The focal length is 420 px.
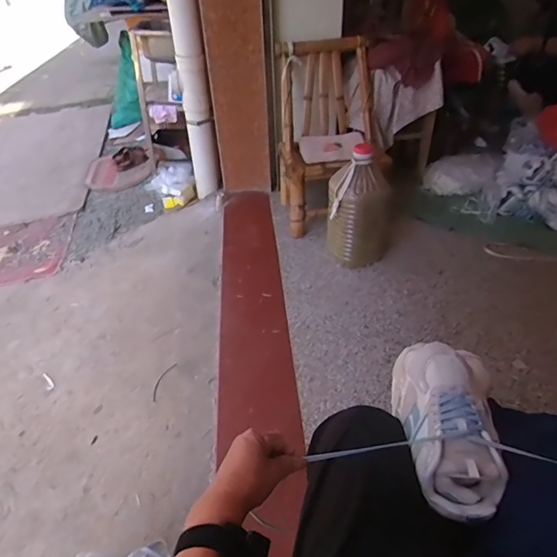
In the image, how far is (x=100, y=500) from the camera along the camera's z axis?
95.9 centimetres

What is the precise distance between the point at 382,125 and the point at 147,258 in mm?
1064

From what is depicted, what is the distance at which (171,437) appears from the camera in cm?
104.6

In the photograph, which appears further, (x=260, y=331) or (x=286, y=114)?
(x=286, y=114)

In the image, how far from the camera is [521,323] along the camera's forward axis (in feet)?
3.858

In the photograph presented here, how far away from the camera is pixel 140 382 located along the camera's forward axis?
1.239 metres

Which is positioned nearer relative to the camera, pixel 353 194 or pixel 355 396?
pixel 355 396

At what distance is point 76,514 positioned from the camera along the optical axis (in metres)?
0.946

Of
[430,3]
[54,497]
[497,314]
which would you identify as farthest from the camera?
[430,3]

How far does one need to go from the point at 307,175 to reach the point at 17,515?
4.303 feet

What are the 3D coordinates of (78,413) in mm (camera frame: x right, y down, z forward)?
(-548, 372, 1150)

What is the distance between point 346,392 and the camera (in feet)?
3.567

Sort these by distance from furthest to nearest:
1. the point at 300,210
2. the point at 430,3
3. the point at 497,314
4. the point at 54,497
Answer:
1. the point at 430,3
2. the point at 300,210
3. the point at 497,314
4. the point at 54,497

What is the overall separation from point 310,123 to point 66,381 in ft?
4.127

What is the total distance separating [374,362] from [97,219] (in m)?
1.486

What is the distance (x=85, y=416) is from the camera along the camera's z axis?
3.746 ft

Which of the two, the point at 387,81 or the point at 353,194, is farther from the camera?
the point at 387,81

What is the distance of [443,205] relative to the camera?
162.3 centimetres

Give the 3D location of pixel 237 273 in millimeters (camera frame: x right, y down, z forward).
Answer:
(-145, -17, 1478)

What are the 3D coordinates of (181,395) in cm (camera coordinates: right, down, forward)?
(-26.4, 32.0, 114.1)

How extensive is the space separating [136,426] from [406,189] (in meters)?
1.227

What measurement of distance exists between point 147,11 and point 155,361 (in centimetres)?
169.1

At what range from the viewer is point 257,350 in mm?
1205
